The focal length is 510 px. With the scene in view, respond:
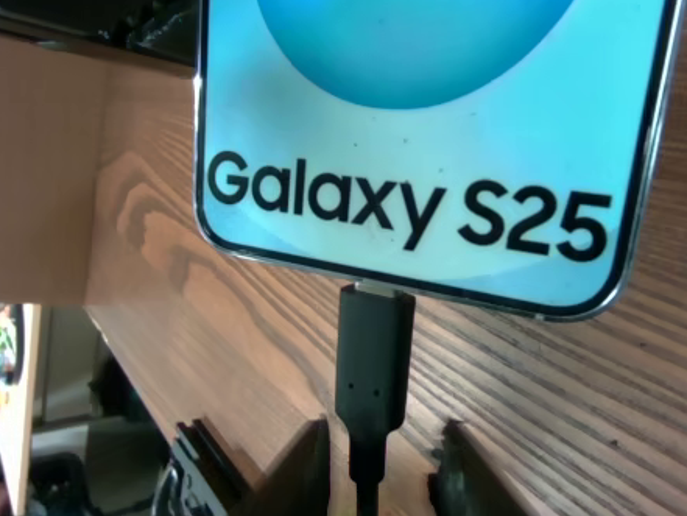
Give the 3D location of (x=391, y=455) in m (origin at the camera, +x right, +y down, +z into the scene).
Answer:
(0.024, 0.098, 0.249)

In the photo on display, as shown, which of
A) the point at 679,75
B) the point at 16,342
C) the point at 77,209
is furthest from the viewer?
the point at 16,342

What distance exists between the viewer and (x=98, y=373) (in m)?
2.023

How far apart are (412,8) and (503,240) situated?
0.112 ft

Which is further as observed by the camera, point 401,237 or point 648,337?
point 648,337

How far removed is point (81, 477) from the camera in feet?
6.592

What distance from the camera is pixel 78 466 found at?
6.679ft

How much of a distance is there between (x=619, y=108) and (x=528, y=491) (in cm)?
17.5

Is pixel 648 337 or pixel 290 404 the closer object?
pixel 648 337

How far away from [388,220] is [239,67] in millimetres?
35

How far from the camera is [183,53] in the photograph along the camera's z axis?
0.359ft

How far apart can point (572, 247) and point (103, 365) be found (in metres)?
2.219

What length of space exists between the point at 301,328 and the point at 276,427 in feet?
0.240

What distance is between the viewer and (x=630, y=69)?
2.26 inches

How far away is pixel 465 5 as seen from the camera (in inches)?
2.58

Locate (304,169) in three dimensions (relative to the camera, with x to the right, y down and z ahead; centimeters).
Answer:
(-0.6, -1.4, 8.0)

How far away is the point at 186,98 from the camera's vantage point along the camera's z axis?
0.458 metres

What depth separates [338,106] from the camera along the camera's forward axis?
7.5 centimetres

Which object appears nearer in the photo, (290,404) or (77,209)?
(290,404)

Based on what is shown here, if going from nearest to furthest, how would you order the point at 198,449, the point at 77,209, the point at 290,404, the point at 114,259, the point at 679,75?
the point at 679,75, the point at 290,404, the point at 198,449, the point at 114,259, the point at 77,209

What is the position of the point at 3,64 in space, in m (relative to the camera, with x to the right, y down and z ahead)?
(-0.375, -0.215, 0.591)

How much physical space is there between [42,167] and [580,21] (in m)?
0.709

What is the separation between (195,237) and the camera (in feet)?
1.431
